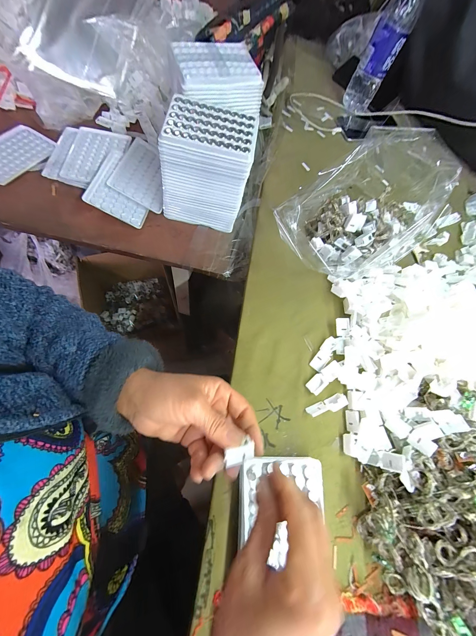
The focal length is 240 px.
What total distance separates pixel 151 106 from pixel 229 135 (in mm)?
310

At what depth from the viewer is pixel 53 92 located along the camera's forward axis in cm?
44.9

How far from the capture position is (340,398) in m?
0.326

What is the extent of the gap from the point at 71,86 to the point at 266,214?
43.6cm

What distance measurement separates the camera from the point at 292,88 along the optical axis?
0.584 meters

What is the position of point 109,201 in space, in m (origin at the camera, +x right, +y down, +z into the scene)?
(-0.218, -0.198, 0.420)

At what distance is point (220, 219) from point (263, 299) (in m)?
0.173

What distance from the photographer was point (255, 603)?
0.142 metres

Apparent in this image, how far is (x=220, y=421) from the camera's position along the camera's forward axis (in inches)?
8.80

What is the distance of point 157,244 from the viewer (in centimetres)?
43.3

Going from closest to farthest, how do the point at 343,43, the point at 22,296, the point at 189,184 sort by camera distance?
the point at 22,296, the point at 189,184, the point at 343,43

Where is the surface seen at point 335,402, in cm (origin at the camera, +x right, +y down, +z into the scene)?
(13.3, 11.5, 32.8)

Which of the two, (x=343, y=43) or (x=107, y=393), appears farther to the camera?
(x=343, y=43)

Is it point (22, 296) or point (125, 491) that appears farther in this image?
point (125, 491)

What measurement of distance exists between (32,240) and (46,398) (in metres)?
0.870

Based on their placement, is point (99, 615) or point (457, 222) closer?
point (99, 615)

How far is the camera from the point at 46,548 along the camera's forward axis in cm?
19.3

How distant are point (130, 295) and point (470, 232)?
107.4cm

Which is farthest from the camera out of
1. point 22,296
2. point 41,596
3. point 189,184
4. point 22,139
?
point 22,139

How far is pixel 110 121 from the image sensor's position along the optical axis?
19.84 inches

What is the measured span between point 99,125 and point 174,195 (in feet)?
0.826

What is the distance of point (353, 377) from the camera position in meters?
0.339

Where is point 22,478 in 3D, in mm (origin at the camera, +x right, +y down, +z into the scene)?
(-172, 129, 195)
